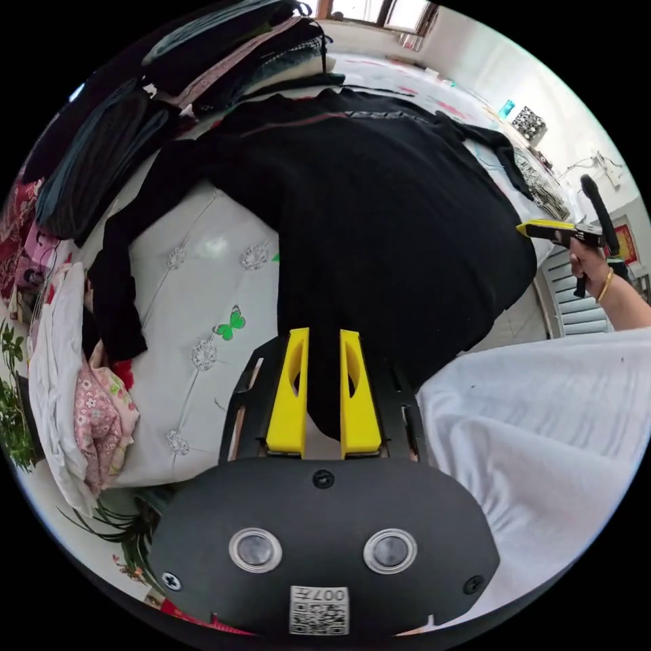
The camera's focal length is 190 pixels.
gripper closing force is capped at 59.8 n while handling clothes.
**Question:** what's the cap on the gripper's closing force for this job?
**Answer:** the closing force is capped at 59.8 n.

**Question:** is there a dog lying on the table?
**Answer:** no, there's no dog

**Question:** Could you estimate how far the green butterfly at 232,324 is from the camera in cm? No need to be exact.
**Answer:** 19 centimeters.

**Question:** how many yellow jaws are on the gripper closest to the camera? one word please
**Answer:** two

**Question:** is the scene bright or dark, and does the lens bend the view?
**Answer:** it's brightly lit with daylight, and the fisheye lens bends the view a lot.

